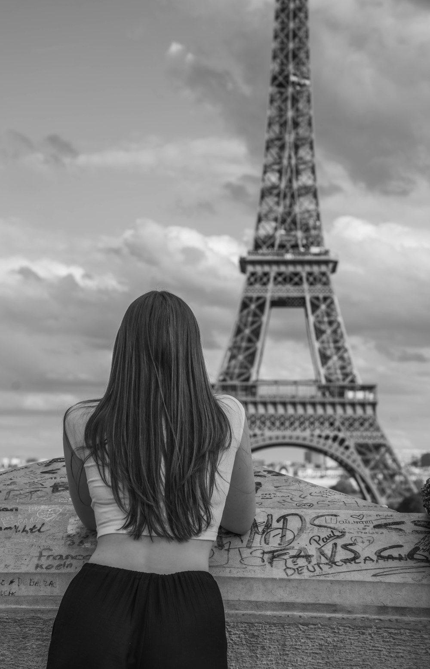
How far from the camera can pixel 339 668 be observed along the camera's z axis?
3.39 meters

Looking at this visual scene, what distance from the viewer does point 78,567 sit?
356cm

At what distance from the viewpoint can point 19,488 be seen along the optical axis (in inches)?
185

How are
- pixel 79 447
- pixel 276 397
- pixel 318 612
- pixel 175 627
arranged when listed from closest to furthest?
pixel 175 627, pixel 79 447, pixel 318 612, pixel 276 397

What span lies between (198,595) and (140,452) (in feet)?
1.83

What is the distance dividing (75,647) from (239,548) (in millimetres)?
1309

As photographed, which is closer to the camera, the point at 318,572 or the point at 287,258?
the point at 318,572

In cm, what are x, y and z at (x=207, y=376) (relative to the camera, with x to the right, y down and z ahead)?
(-3, 17, 291)

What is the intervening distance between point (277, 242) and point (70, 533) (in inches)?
1568

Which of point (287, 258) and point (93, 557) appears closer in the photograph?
point (93, 557)

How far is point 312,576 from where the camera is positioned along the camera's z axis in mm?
3504

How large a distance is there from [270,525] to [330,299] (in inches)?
1499

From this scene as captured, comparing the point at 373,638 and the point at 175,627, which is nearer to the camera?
the point at 175,627

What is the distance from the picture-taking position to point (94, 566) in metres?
2.61

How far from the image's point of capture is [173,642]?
94.5 inches

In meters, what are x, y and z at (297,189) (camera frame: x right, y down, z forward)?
(5.10, -8.91, 44.19)

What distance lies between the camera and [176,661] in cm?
239

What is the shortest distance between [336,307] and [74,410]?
3867cm

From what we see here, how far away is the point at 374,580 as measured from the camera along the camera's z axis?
138 inches

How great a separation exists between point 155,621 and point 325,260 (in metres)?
40.1

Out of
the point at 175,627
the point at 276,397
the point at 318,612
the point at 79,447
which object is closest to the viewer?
the point at 175,627

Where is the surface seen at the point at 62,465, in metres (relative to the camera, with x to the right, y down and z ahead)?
(-1.06, 0.91, 4.99)

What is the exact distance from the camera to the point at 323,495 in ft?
14.6
